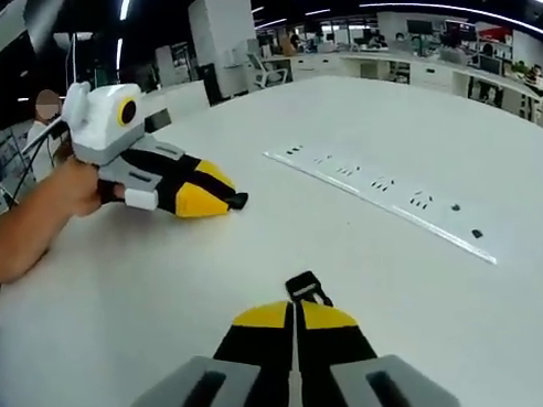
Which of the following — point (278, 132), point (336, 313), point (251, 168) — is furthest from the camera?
point (278, 132)

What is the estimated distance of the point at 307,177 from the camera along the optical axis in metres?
0.241

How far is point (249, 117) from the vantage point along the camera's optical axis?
47.1 cm

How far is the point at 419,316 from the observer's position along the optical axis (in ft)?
0.337

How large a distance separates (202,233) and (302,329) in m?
0.139

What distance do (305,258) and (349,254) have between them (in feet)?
0.103

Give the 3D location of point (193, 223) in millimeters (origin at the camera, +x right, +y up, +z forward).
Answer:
(-76, -19, 217)

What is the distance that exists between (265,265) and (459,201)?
0.607 ft

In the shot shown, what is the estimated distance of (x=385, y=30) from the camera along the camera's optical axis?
10.646 feet

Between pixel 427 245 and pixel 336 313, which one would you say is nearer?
pixel 336 313

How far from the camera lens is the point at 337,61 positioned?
219.2 centimetres

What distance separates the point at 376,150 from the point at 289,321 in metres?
0.241

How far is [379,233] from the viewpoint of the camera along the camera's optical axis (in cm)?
16.1

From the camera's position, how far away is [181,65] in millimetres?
4781

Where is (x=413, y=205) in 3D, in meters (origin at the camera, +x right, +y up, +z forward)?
(0.123, -0.002, 0.175)

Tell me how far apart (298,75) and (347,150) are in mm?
2926

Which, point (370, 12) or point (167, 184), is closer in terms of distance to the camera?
point (167, 184)

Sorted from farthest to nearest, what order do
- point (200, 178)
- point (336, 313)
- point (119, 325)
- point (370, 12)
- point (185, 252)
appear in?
point (370, 12) > point (200, 178) > point (185, 252) > point (119, 325) > point (336, 313)

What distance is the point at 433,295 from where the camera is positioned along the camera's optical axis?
110 mm

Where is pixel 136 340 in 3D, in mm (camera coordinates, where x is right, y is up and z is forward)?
(-100, -97, 123)

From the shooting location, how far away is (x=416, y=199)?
0.180 metres

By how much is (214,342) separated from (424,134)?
1.193 ft

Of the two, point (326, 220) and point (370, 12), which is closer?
point (326, 220)
